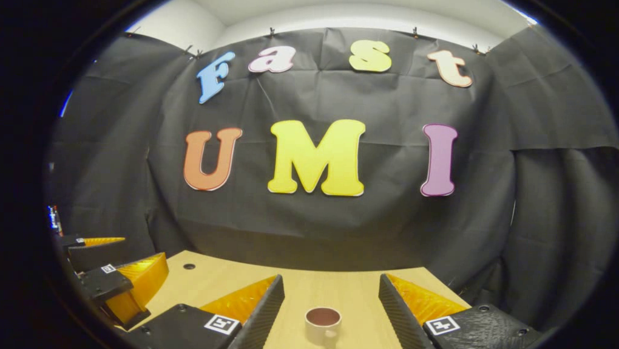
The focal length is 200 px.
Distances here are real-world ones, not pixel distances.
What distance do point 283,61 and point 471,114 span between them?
901 millimetres

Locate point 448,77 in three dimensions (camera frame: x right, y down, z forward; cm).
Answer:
(62.9, -55.8, 64.7)

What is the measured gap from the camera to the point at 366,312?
40.4 centimetres

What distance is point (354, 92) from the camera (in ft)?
2.375

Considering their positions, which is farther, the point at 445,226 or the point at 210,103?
the point at 210,103

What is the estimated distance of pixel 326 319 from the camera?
1.065 feet

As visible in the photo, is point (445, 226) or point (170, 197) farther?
point (170, 197)

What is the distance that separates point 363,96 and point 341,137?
0.227m

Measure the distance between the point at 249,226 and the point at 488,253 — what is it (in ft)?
3.564

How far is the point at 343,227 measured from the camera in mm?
676

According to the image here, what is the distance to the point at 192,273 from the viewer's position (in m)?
0.548

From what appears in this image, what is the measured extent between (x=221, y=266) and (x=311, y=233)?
0.411m

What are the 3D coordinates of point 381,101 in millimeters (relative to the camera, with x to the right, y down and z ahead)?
(277, -343, 703)

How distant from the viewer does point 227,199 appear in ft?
2.409

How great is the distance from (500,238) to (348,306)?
2.592 feet

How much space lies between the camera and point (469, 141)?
1.984 ft

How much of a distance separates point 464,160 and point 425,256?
49.2 centimetres

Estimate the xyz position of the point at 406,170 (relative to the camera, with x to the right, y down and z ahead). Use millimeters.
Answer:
(346, -22, 645)

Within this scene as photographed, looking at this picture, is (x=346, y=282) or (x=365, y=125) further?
(x=365, y=125)

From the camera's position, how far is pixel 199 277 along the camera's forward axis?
53.4 centimetres

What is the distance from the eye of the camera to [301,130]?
726 millimetres
